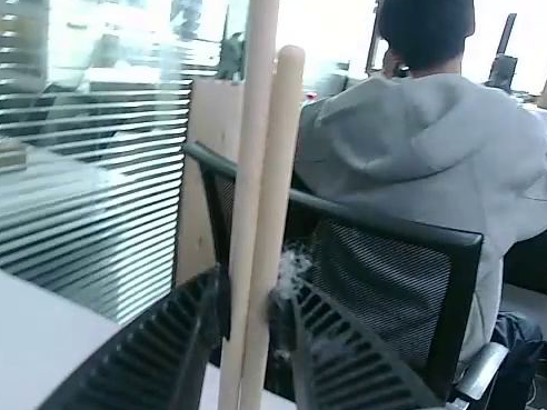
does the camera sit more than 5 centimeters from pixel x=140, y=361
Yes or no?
Yes.

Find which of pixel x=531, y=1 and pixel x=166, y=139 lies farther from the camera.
Pixel x=531, y=1.

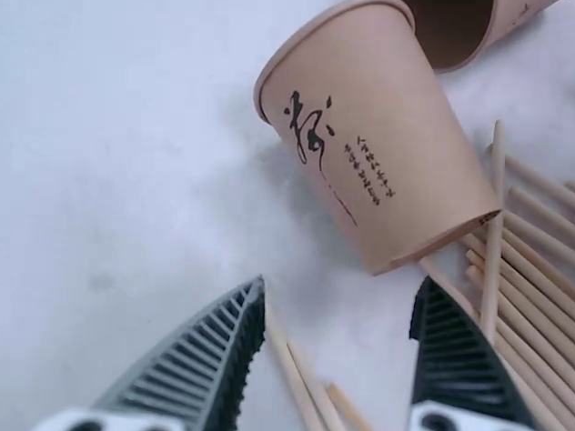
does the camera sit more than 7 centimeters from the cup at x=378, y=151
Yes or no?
Yes.

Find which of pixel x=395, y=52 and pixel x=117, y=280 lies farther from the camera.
Pixel x=117, y=280.

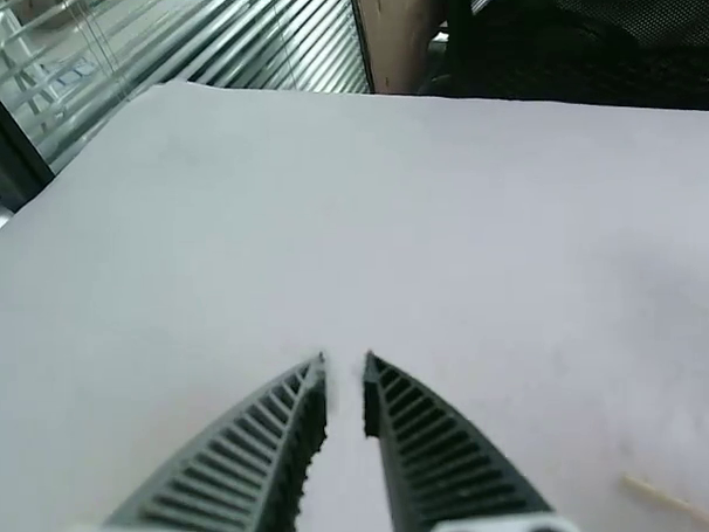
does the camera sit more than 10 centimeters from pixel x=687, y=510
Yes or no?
Yes.

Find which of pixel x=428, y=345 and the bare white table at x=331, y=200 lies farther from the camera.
The bare white table at x=331, y=200.

